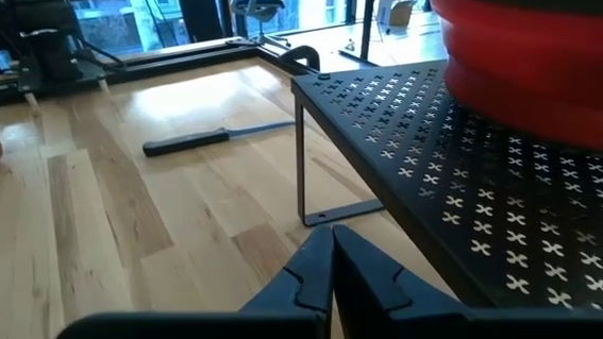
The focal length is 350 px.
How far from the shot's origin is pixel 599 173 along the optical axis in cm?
15.4

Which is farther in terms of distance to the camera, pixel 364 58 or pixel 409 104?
pixel 364 58

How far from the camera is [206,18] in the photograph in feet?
10.341

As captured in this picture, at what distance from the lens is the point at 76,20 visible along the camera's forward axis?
0.567 metres

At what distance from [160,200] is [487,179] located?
307 millimetres

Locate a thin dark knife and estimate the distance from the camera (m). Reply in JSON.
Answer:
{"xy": [212, 138], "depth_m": 0.447}

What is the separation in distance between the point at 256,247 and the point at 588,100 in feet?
0.801

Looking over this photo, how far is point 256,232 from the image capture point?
31.5cm

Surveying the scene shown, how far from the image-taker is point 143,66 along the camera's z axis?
66.5 cm

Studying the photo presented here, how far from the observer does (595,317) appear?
0.112ft

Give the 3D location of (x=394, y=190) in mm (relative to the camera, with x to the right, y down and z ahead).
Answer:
(39, 9, 145)

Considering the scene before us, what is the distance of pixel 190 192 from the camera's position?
0.364m

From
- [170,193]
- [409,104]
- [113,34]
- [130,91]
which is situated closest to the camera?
[409,104]

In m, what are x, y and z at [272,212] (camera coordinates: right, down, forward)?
(-0.028, 0.042, 0.338)

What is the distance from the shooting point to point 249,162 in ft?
1.357

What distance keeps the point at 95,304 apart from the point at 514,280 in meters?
0.272

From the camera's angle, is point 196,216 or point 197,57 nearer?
point 196,216

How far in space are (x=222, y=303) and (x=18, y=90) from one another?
0.542 metres
